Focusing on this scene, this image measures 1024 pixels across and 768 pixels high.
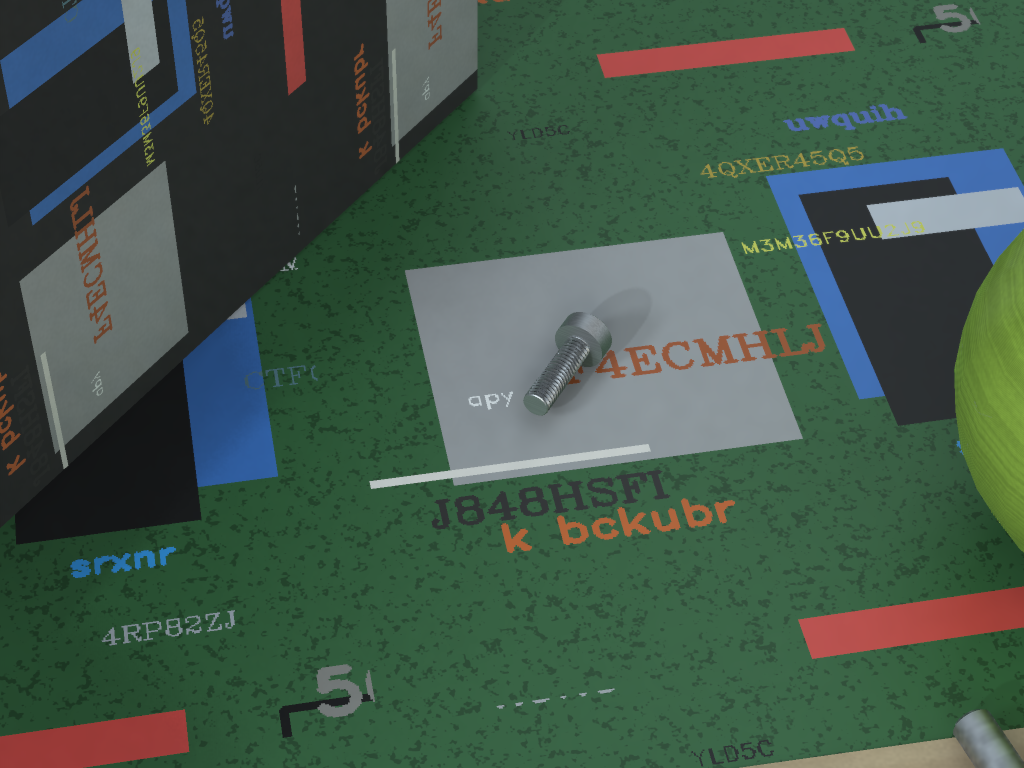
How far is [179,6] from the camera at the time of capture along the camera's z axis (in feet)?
1.137

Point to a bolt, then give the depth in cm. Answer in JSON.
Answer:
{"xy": [573, 353], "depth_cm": 38.5}

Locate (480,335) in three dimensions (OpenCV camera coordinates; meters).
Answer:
(-0.006, -0.009, 0.398)

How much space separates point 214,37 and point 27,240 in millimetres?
49

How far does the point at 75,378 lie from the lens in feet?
1.195

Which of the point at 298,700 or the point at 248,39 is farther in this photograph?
the point at 248,39

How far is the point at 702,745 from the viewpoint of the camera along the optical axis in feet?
1.098

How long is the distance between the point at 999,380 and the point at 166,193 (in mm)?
140

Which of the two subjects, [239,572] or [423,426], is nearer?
[239,572]

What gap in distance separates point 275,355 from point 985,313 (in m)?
0.130

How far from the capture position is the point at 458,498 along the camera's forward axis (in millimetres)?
370

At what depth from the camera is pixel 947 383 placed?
15.36 inches

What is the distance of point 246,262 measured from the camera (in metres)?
0.397

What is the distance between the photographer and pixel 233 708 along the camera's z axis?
0.339m

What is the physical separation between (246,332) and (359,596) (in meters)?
0.066

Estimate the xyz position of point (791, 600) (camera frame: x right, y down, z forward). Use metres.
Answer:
(0.046, 0.035, 0.355)

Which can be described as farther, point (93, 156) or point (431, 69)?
point (431, 69)

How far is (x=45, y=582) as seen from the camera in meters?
0.356
